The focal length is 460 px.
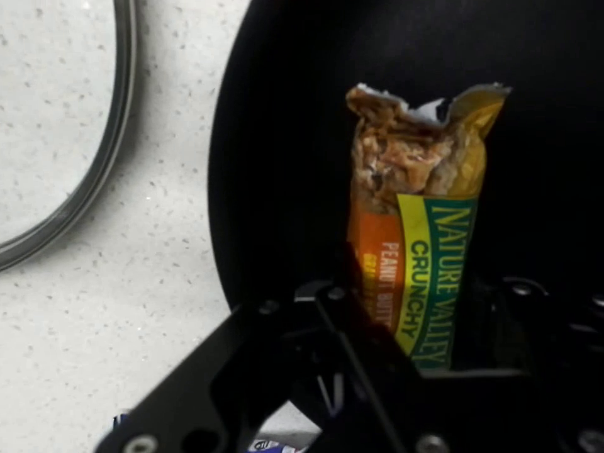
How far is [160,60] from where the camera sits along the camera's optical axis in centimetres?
18.8

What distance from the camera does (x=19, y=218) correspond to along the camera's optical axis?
0.750ft

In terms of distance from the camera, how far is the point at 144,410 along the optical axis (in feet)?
0.283

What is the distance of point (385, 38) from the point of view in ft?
0.555

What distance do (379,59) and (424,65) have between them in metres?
0.018

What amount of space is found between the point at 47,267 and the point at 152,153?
0.297 feet

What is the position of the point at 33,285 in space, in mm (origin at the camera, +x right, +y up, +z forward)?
(-141, -31, 248)

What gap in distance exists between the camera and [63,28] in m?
0.185

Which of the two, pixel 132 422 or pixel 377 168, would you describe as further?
pixel 377 168

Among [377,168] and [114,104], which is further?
[114,104]

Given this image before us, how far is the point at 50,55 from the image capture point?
19.0cm

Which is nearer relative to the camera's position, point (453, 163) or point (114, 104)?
point (453, 163)

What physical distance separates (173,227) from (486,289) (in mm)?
149

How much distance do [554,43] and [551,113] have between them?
1.06 inches

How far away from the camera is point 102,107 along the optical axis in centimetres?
19.8

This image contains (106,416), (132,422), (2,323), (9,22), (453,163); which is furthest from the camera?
(106,416)

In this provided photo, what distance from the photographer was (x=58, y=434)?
304mm

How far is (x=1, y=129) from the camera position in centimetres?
20.7

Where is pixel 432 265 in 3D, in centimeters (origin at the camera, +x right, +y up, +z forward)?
(4.1, -1.2, 14.3)

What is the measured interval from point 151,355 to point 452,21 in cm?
22.8

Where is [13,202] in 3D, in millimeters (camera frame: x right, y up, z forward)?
(-137, 12, 224)

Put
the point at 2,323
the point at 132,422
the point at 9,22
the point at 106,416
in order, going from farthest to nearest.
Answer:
1. the point at 106,416
2. the point at 2,323
3. the point at 9,22
4. the point at 132,422

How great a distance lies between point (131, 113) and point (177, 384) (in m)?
0.142
